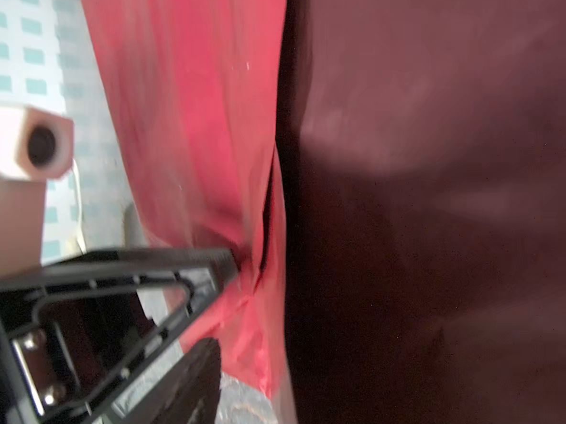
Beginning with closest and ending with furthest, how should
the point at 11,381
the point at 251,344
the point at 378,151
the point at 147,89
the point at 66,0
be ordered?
1. the point at 378,151
2. the point at 11,381
3. the point at 251,344
4. the point at 147,89
5. the point at 66,0

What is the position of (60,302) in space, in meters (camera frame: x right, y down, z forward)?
(-0.089, 0.033, 0.154)

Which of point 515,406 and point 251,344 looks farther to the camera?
point 251,344

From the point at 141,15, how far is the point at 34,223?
0.133m

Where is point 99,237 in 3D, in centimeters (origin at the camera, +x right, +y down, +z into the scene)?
(-24.5, 2.8, 49.7)

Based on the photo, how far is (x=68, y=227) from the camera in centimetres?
71.6

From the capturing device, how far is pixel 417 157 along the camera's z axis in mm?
94

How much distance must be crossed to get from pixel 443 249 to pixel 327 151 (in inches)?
2.21

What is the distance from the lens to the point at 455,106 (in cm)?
8.2

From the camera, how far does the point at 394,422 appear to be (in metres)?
0.116

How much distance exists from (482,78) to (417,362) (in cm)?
8.5

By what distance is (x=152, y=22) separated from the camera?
0.683ft

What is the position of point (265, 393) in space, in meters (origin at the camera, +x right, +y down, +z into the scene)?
(-0.007, 0.087, 0.181)

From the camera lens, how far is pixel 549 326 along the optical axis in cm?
7.2

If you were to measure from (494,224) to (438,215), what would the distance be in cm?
1.6

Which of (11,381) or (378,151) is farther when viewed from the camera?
(11,381)

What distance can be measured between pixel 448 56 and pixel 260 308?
0.444 feet

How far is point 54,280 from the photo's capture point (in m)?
0.147

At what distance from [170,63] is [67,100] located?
0.541 meters

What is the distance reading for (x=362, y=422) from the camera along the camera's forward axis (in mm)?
129

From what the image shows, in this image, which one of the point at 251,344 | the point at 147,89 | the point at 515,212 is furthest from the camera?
the point at 147,89

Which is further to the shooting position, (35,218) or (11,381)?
(35,218)

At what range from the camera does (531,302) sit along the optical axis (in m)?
0.074
